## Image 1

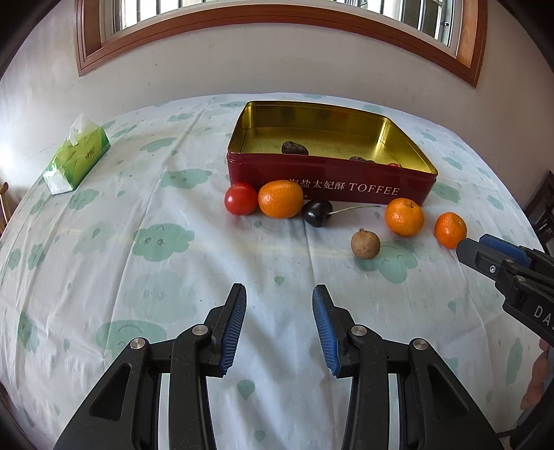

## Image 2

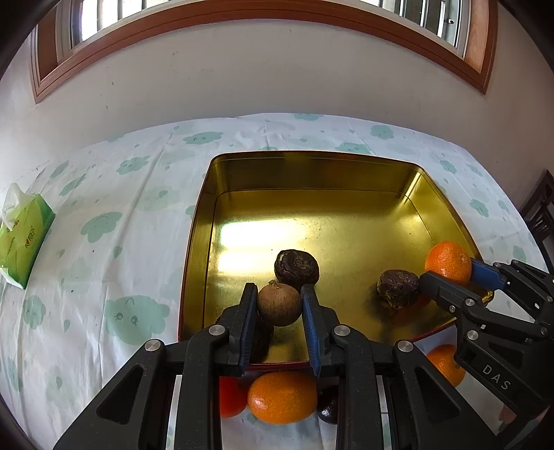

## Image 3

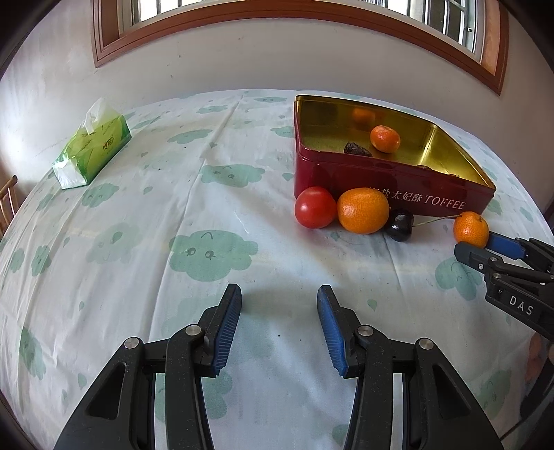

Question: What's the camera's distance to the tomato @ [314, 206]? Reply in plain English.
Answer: The tomato @ [314, 206] appears at a camera distance of 14.9cm.

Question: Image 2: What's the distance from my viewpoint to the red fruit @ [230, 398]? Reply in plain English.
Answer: The estimated depth of the red fruit @ [230, 398] from the camera is 9.1cm.

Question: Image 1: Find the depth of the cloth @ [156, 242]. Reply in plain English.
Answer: The camera sees the cloth @ [156, 242] at a depth of 17.5cm.

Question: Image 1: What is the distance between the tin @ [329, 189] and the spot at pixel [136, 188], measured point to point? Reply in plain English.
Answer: As the crow flies, the tin @ [329, 189] to the spot at pixel [136, 188] is 23.2cm.

